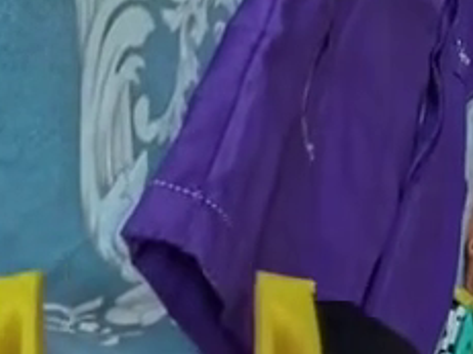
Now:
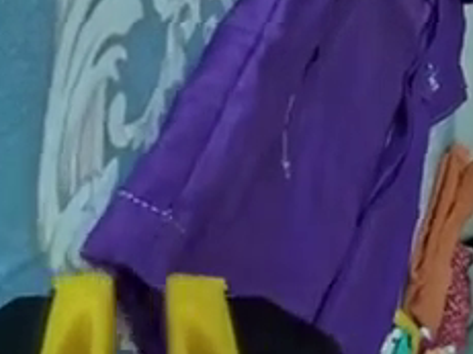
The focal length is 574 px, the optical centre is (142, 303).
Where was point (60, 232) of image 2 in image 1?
[103, 217]
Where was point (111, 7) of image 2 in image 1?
[124, 24]
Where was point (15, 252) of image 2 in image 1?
[67, 239]
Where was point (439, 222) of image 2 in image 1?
out of view
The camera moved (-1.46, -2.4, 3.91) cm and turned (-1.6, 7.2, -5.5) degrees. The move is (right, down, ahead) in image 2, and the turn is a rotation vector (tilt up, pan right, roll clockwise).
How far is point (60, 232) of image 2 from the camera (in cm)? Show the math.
Same point in image 1: (103, 217)
Lens distortion: small
Corrected for the turn = (103, 217) rotated by (1.6, -7.2, 5.5) degrees = (39, 192)
Parallax in y = 192 - 232 = -40 px
Pixels from centre = 192 - 303 = -111 px
Depth = (focal length · move down - pixels from centre · move ahead) / parallax = (574 · (-2.4) - (-111) · 3.91) / (-40) = (-1377.6 - (-434.01)) / (-40) = -943.59 / (-40) = 23.6 cm
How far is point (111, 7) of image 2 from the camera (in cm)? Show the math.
Same point in image 1: (124, 24)
Lens distortion: too large to triangulate
Depth by eye ≈ 21.8 cm
